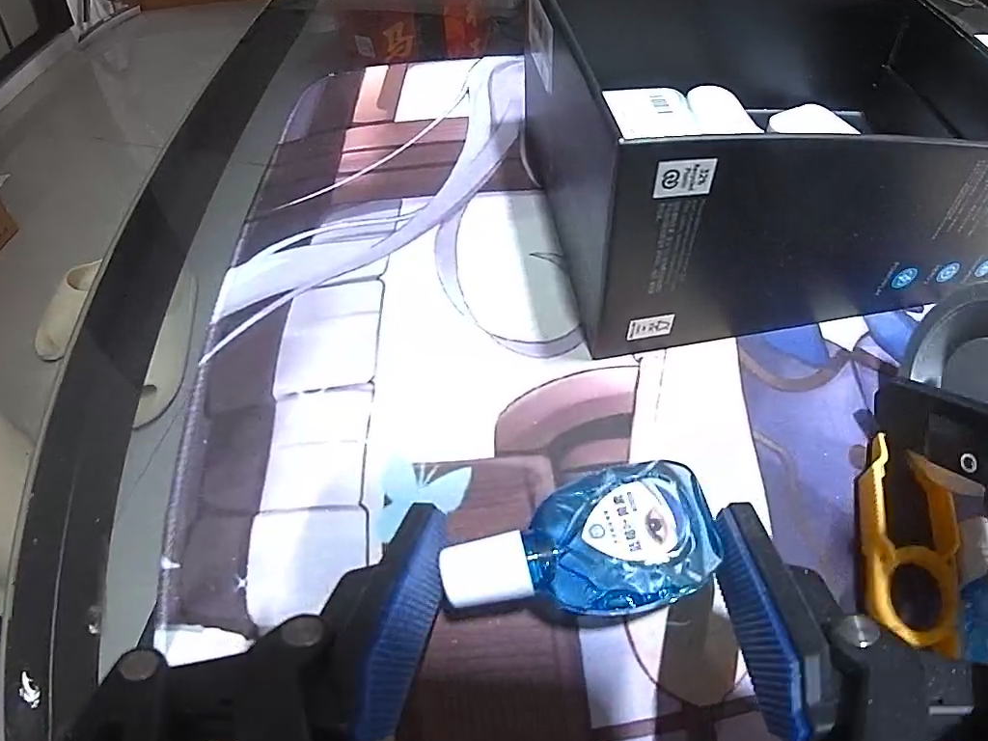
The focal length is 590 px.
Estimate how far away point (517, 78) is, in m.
0.25
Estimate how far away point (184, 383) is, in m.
0.16
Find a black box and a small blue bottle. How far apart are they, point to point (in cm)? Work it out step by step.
Black box: pixel (718, 235), depth: about 13.3 cm
Small blue bottle: pixel (621, 540), depth: about 11.0 cm
Gap across the image: about 6.8 cm
Depth gap = 13.3 - 11.0 = 2.3 cm
Distance = sqrt(gap across the image^2 + depth gap^2) = sqrt(6.8^2 + 2.3^2) = 7.2 cm
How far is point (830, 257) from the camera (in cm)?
15.0
